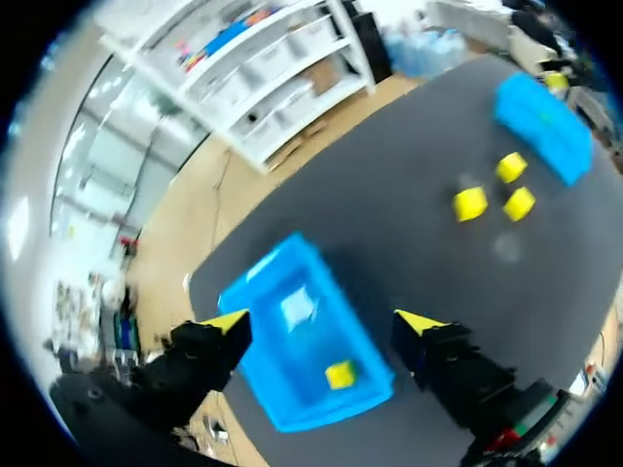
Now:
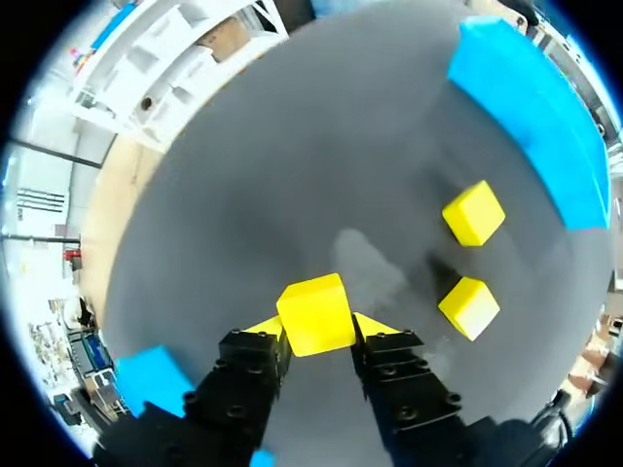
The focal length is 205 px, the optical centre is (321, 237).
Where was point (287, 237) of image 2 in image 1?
[436, 174]
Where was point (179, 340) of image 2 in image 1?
[348, 239]
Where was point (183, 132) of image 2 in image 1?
[359, 125]
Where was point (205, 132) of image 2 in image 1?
[379, 128]
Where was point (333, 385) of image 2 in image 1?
[463, 254]
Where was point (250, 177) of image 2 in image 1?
[414, 150]
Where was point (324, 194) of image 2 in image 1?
[449, 159]
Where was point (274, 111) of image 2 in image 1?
[419, 125]
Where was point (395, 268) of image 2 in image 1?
[482, 189]
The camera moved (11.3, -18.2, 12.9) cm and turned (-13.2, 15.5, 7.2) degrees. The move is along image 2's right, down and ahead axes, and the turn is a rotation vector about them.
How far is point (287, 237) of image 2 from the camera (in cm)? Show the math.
In image 1: (436, 174)
Lens distortion: too large to triangulate
Depth ≈ 15.2 cm
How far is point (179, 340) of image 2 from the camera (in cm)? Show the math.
In image 1: (348, 239)
Lens distortion: too large to triangulate
Depth ≈ 16.8 cm
